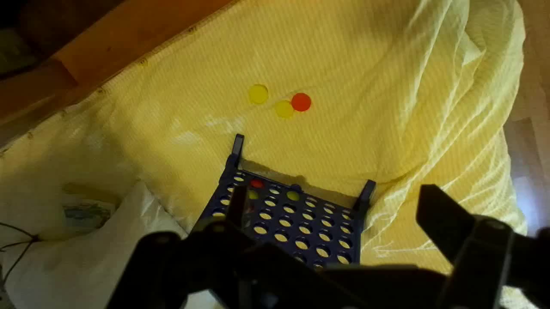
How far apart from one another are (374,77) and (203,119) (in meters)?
0.313

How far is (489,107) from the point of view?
1.609 ft

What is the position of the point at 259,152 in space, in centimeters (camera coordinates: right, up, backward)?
(-3.4, 0.7, -60.9)

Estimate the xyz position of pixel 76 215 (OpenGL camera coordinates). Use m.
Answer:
(-0.521, -0.153, -0.816)

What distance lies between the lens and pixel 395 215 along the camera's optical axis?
54.4 centimetres

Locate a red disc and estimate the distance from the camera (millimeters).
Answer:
(301, 102), 526 millimeters

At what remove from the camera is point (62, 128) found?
2.332ft

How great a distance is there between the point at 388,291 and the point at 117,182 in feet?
2.611

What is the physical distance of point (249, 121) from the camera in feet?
1.881

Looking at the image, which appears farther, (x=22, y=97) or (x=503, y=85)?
(x=503, y=85)

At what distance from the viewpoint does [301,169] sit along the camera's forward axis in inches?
23.82

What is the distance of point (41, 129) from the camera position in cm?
72.7

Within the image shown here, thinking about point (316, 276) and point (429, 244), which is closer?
point (316, 276)

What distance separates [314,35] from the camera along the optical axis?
0.460 meters

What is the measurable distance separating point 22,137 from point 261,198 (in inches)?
24.86

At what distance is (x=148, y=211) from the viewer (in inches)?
27.77

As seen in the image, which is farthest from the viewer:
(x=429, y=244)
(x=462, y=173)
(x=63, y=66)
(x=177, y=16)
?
(x=429, y=244)

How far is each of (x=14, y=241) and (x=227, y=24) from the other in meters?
0.795
